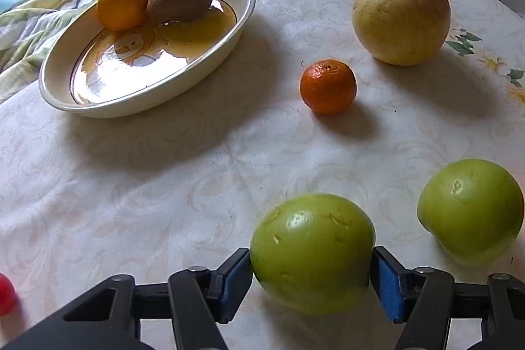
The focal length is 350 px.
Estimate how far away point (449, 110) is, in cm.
21.9
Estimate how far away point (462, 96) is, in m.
0.225
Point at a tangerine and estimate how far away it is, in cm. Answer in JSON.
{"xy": [123, 3], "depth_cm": 24.9}
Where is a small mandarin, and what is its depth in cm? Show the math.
Location: (329, 85)
Edges: (320, 60), (335, 115)
Span in the image = √((335 - 320)² + (115 - 60)²) = 57 px
Actual span ≈ 3.5 cm
Distance = focal length · actual span / span in the image = 350 · 3.5 / 57 = 21.5 cm
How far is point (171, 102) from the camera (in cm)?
23.1
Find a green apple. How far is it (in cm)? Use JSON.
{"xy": [312, 252], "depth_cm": 12.1}
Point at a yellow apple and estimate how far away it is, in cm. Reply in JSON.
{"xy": [401, 19], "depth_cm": 20.1}
